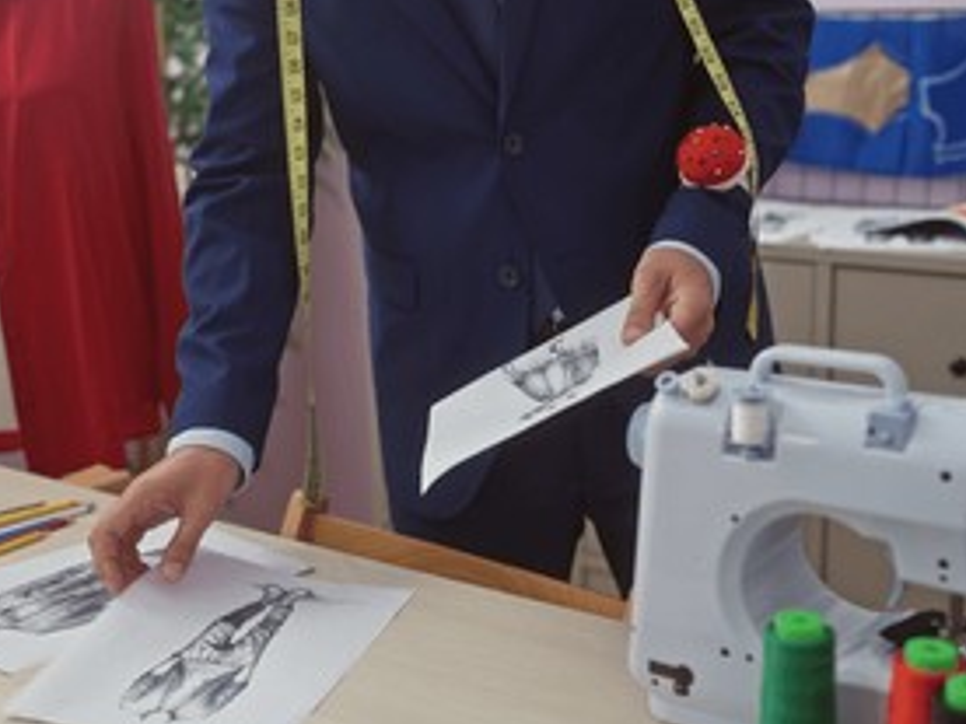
Input: Which one is closer to the lens, the red thread spool near column 911, row 722 or the white printed card in hand, in this image? Format: JSON
Output: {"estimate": "red thread spool"}
Input: What's the camera depth reading for the green thread spool near column 799, row 704? Report lengths in feet. Format: JSON
Output: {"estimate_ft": 4.8}
